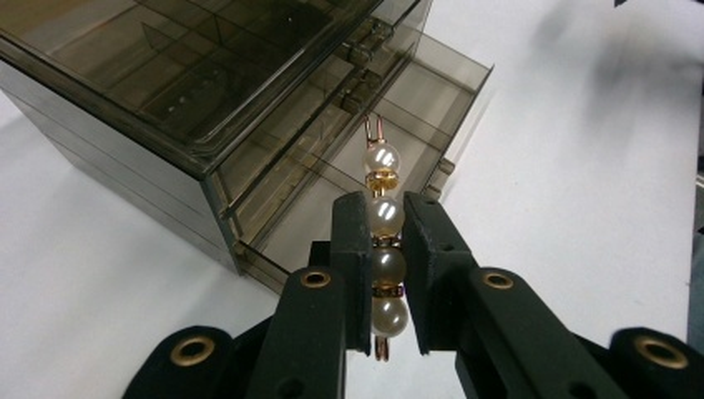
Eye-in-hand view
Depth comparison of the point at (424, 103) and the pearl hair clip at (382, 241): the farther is the point at (424, 103).
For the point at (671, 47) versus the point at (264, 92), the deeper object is the point at (671, 47).
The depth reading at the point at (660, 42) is 37.9 cm.
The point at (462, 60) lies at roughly 28.4 cm from the camera.
